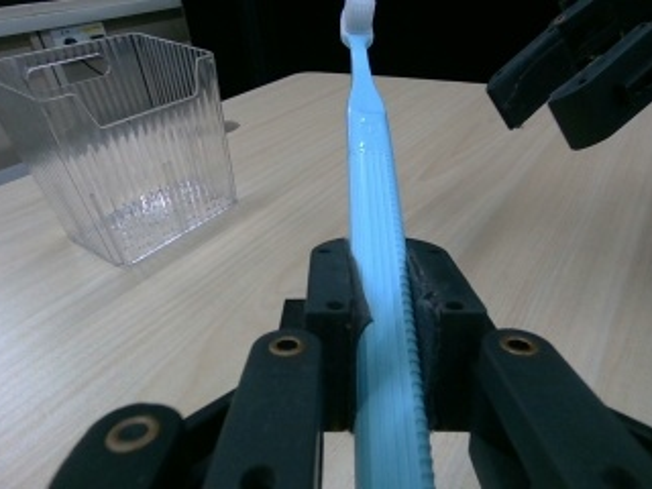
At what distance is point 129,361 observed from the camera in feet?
0.661

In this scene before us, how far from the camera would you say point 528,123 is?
415 millimetres

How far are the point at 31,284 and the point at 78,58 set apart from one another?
0.148 meters

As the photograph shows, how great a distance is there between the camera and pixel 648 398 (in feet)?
0.529

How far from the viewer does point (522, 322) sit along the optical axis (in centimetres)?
20.0

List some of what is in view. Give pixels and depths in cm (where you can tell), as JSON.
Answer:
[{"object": "toothbrush", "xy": [373, 225]}, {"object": "box", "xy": [119, 143], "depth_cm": 24.1}]

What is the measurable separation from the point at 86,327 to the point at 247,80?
1.323 m

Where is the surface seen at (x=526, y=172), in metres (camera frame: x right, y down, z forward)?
(0.152, -0.055, 0.329)

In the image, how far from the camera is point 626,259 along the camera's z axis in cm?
23.2

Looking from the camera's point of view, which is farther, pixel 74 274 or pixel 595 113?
pixel 74 274

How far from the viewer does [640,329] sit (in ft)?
0.625

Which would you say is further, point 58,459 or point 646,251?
point 646,251

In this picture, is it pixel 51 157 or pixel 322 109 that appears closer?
pixel 51 157

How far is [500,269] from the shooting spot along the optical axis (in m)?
0.234

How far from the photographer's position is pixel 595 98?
142 millimetres

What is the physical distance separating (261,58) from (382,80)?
2.790 feet

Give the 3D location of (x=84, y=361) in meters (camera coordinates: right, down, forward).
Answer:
(-0.111, 0.054, 0.204)

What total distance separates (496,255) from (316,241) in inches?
4.17
